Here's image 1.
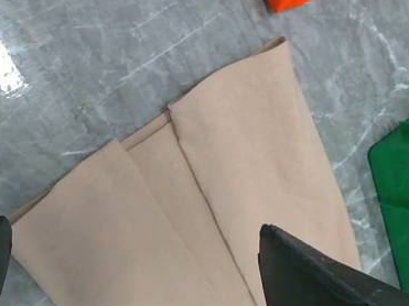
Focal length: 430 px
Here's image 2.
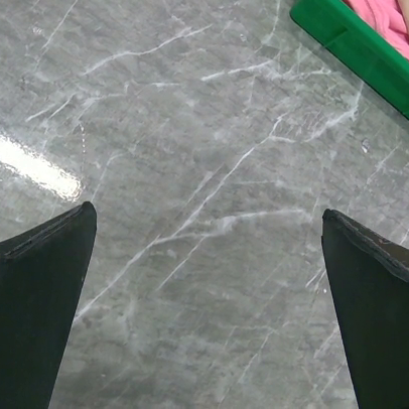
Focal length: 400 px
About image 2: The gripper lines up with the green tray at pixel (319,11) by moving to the right.
